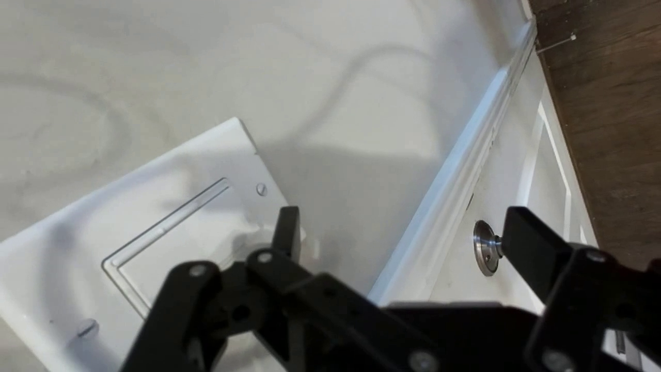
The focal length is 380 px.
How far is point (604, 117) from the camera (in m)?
1.205
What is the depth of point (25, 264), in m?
0.122
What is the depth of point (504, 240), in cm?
16.0
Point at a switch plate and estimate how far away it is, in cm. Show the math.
Location: (154, 217)
Edges: (15, 331), (278, 187)
Apparent span = √((278 - 15)² + (331 - 187)²) = 300 px
Physical span ≈ 12.3 cm
Distance from the camera = focal length × physical span / apparent span = 380 × 12.3 / 300 = 15.6 cm
